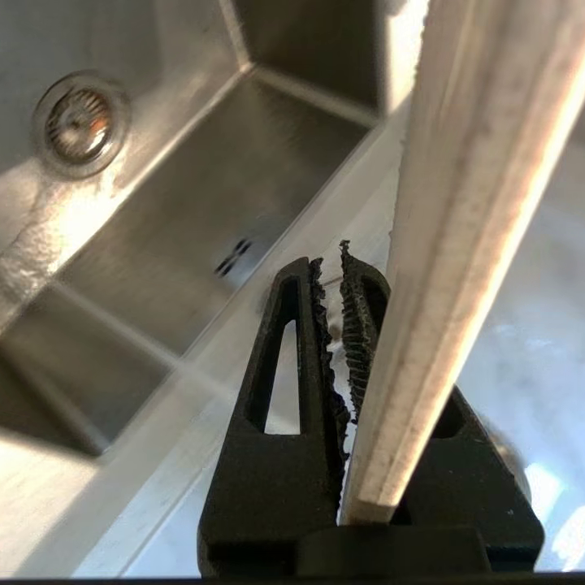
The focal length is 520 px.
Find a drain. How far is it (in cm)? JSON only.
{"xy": [80, 128], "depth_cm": 55.6}
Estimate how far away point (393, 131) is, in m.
0.65
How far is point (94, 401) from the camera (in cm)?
54.7
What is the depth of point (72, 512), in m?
0.50
